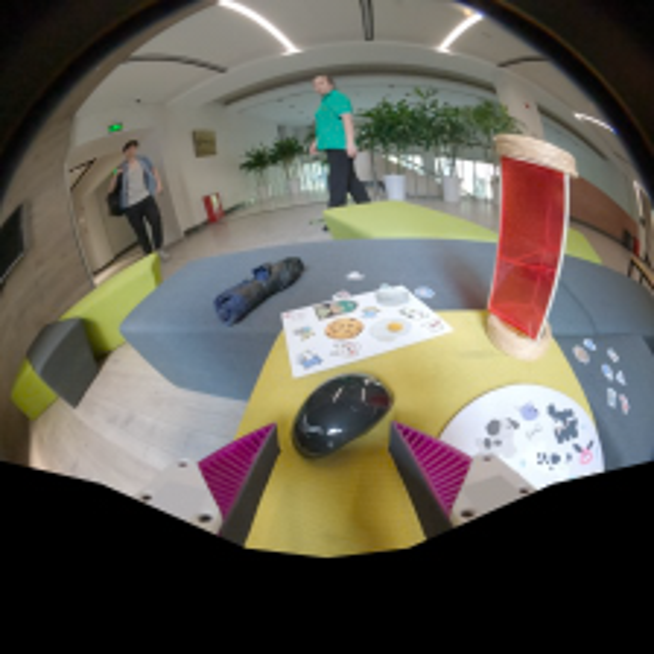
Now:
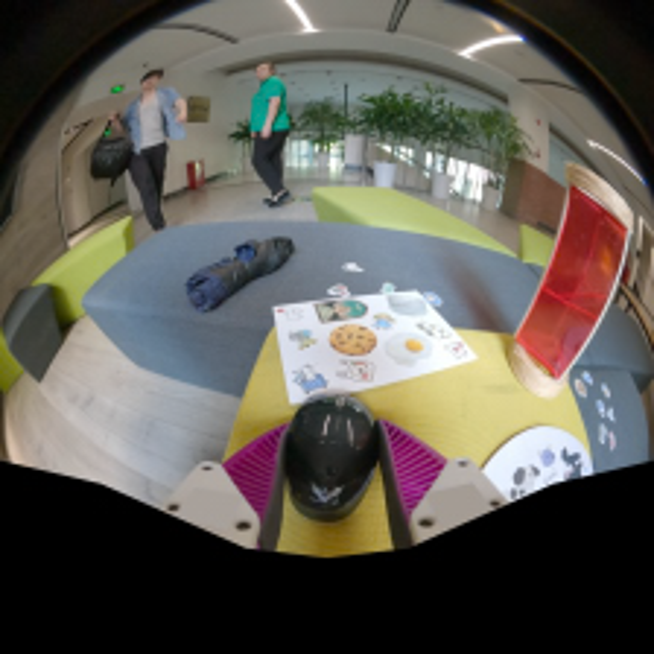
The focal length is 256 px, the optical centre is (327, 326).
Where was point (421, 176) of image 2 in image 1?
[432, 183]
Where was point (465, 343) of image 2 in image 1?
[442, 320]
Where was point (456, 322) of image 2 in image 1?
[442, 307]
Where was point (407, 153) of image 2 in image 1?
[414, 161]
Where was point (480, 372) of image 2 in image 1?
[455, 342]
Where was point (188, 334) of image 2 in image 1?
[219, 346]
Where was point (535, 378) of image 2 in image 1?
[510, 341]
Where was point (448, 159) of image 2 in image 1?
[454, 161]
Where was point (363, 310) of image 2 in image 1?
[354, 306]
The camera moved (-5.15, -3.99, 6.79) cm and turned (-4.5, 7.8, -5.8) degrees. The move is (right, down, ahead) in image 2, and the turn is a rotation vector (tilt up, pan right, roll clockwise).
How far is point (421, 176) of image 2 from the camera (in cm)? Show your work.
Match in image 1: (432, 183)
Lens distortion: too large to triangulate
Depth ≈ 365.9 cm
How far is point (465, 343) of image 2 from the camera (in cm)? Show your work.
Match in image 1: (442, 320)
Lens distortion: too large to triangulate
Depth ≈ 27.6 cm
